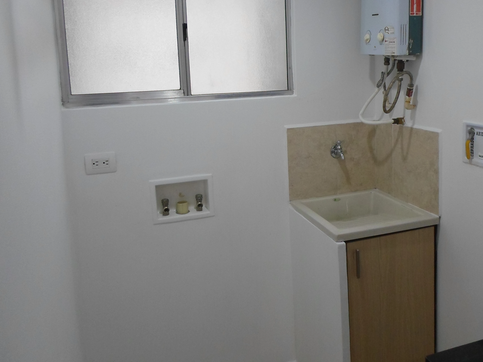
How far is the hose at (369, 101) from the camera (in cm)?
204.3
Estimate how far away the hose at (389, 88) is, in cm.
204.7
